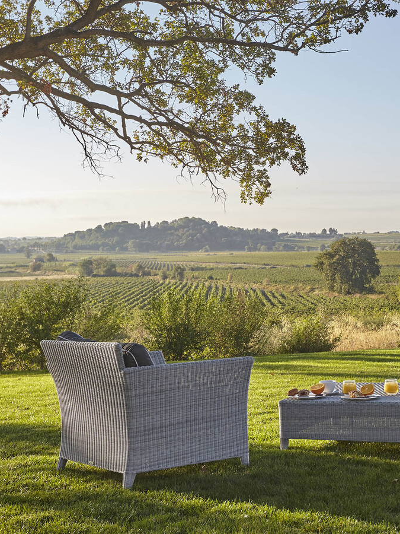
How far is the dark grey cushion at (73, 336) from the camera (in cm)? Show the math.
Endpoints: (56, 338), (94, 340)
True size: about 25.4 cm
Apparent size = sqrt((94 - 56)^2 + (340 - 338)^2) = 38 px
Focal length: about 560 px
Depth = focal length * true size / apparent size = 560 * 25.4 / 38 = 374.3 cm
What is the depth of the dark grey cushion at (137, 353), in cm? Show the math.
Endpoints: (123, 356), (150, 356)
True size: about 16.6 cm
Apparent size = 150 - 123 = 27 px
Depth = focal length * true size / apparent size = 560 * 16.6 / 27 = 344.3 cm
